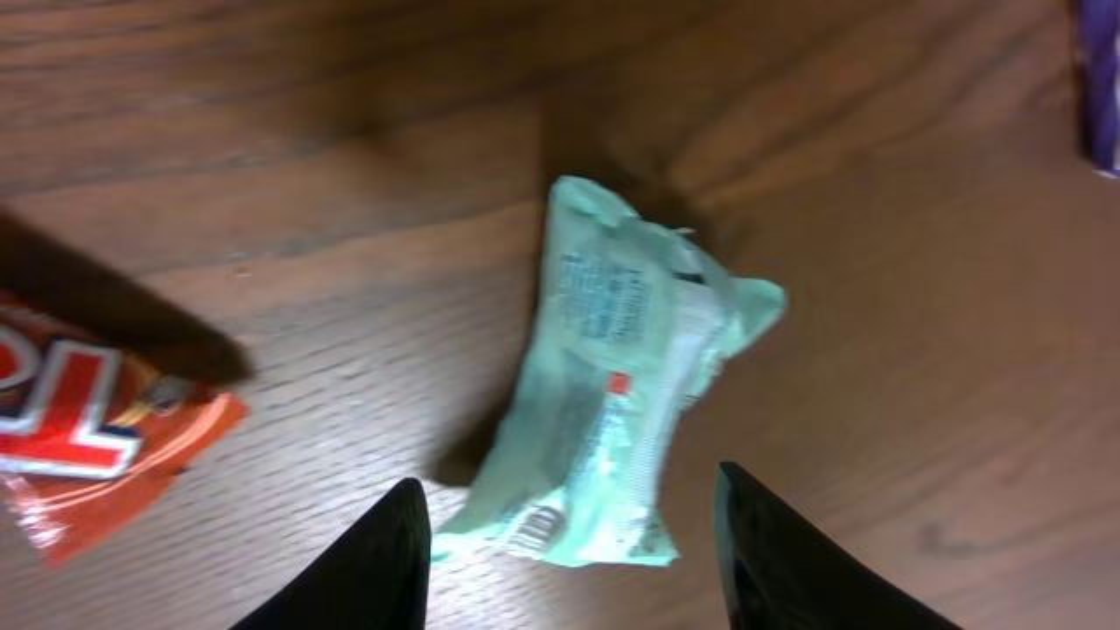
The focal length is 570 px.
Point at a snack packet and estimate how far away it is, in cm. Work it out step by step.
Pixel: (648, 314)
Edges: (562, 563), (673, 232)
Size in pixels = √((673 - 562)² + (563 - 232)²) = 349 px
Actual size ≈ 9.6 cm
Distance from the camera = focal length · actual size / size in pixels = 570 · 9.6 / 349 = 15.7 cm
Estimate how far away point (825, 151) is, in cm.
19.9
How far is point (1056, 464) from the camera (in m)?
0.283
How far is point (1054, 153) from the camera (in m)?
0.228
